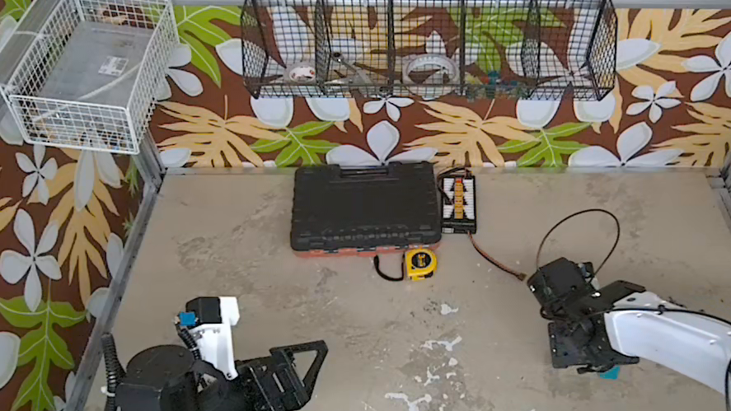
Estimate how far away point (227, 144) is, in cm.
122.1
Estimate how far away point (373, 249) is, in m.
1.072
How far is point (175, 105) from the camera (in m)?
1.139
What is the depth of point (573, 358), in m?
0.855
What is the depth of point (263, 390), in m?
0.614
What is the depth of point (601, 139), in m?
1.208
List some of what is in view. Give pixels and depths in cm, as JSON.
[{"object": "black wire basket", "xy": [517, 31], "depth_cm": 98.2}, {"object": "white wire basket", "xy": [94, 63], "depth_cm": 87.9}, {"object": "black battery holder box", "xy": [458, 193], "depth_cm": 116.8}, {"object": "black tool case", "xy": [367, 207], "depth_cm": 113.3}, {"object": "yellow tape measure", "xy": [421, 262], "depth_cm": 105.8}]
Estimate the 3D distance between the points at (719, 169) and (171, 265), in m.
1.106
